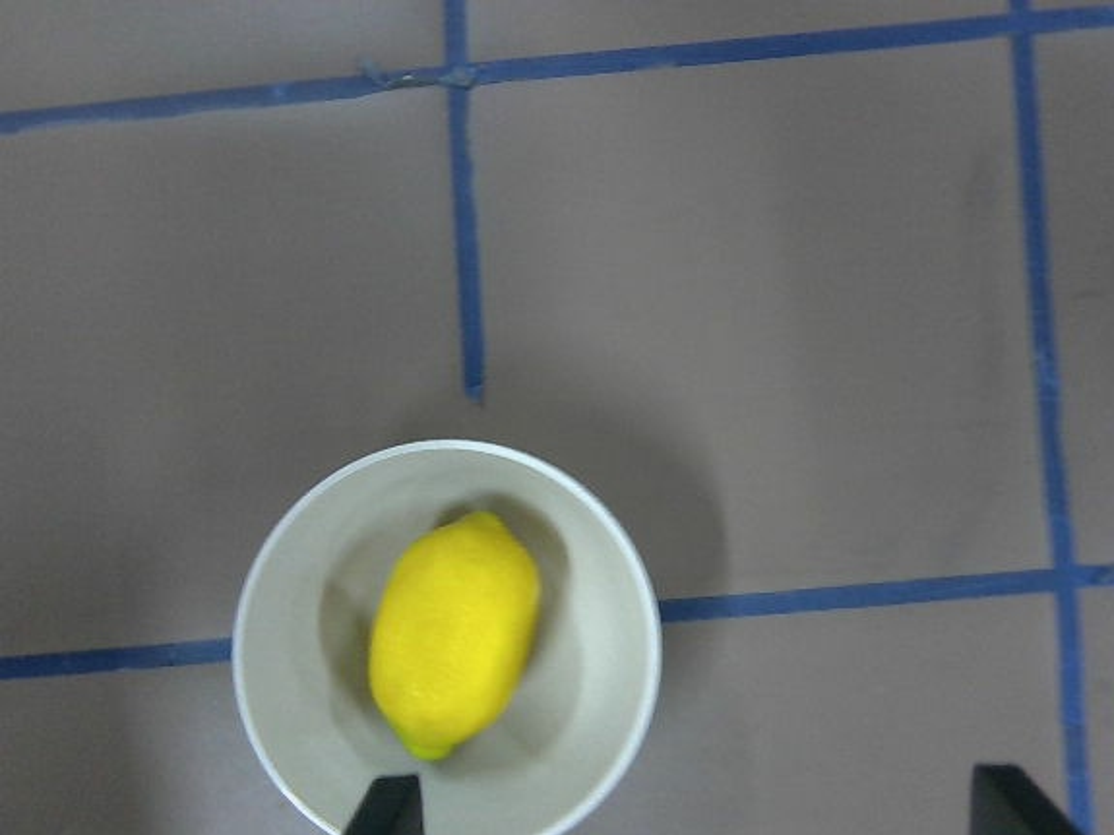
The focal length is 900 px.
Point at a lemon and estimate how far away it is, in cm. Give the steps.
Position in the image: (458, 609)
Edge pixels: (413, 753), (492, 514)
Apparent size = √((492 - 413)² + (753 - 514)²) = 252 px
Actual size ≈ 9.7 cm
Depth = focal length × actual size / apparent size = 900 × 9.7 / 252 = 34.6 cm
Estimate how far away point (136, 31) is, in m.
0.387
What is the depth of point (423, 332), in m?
0.386
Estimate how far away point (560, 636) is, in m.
0.382
